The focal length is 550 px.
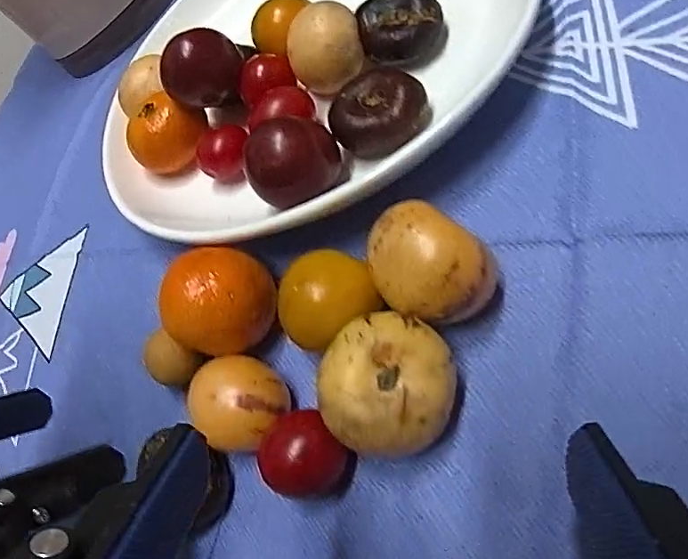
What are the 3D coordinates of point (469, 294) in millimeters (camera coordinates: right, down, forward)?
(40, 5, 172)

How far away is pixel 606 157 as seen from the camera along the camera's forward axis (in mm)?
193

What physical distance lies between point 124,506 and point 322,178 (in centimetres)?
15.3

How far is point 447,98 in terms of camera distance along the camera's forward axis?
227 millimetres

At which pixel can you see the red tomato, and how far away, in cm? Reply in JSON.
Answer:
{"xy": [303, 453], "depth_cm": 17.6}

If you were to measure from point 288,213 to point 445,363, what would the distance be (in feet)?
0.265

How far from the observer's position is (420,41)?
0.231 m

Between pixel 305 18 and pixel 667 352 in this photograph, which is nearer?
pixel 667 352

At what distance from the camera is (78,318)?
303mm

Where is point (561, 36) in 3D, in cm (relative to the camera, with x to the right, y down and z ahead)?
(10.0, -11.5, 22.4)

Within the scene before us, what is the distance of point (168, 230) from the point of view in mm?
232

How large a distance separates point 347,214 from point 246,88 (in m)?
0.085

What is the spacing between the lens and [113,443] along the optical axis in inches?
9.95

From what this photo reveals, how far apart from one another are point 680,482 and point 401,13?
8.87 inches

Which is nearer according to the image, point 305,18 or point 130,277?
point 305,18

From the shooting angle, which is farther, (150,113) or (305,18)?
(150,113)

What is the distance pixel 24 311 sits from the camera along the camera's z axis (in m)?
0.341

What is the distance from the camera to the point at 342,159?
221mm
